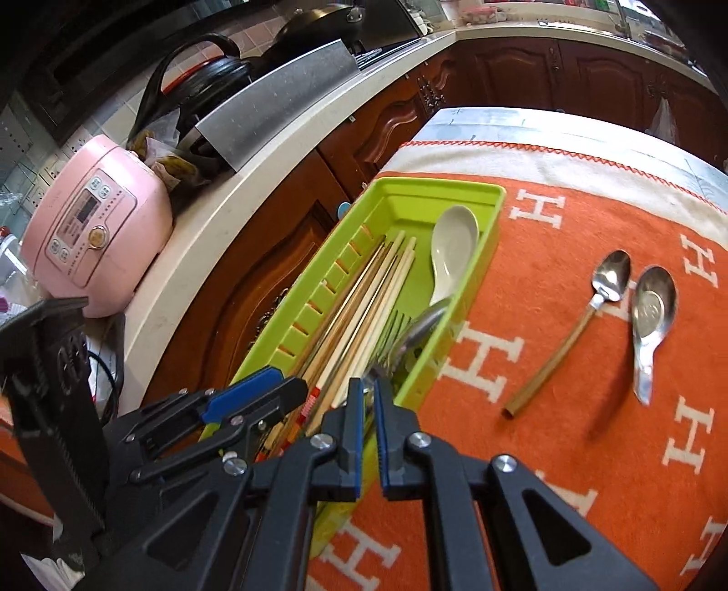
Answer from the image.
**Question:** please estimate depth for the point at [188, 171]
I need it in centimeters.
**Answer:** Estimated at 31 cm.

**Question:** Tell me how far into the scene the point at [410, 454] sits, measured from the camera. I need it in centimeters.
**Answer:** Its depth is about 7 cm.

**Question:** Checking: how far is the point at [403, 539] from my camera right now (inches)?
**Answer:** 5 in or so.

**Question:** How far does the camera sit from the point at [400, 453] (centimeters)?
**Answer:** 8 cm or so.

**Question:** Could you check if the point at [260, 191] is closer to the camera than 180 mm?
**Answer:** No

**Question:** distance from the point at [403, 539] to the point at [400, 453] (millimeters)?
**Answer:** Roughly 105 mm.

